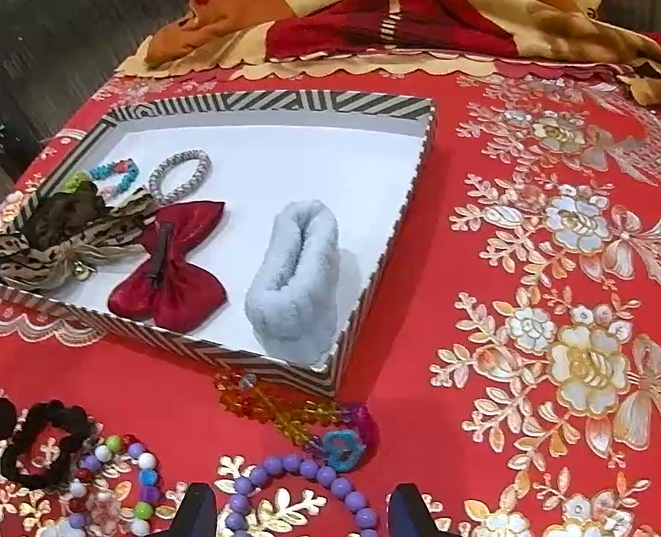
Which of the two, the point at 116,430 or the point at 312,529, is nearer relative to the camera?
the point at 312,529

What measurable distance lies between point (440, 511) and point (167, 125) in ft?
1.35

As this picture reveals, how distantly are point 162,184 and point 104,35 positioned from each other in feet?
2.34

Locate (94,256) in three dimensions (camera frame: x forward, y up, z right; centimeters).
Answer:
(30.1, 1.7, -17.2)

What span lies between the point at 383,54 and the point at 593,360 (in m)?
0.38

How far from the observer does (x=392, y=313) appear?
24.5 cm

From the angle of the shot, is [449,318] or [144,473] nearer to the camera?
[144,473]

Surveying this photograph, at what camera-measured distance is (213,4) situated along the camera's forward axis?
0.52 meters

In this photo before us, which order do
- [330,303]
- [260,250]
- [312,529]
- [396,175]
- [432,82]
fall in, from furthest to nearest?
[432,82], [396,175], [260,250], [330,303], [312,529]

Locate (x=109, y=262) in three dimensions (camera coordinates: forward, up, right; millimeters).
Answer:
(310, 12, -165)

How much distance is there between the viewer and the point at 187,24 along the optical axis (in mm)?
565

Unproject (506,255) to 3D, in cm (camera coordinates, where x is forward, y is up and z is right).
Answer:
(26.0, 1.2, 10.7)

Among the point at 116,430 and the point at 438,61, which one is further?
the point at 438,61

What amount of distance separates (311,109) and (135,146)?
189 millimetres

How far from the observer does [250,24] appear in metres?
0.51

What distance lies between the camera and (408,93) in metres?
0.40

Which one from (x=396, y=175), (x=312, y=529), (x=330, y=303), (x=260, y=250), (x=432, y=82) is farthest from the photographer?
(x=432, y=82)

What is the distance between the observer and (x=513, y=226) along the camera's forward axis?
27.4 cm

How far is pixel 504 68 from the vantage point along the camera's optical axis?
1.345ft

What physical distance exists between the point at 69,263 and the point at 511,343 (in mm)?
299

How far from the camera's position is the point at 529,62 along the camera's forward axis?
1.357ft

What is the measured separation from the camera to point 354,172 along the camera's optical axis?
32.1 centimetres

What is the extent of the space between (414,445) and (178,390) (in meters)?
0.13
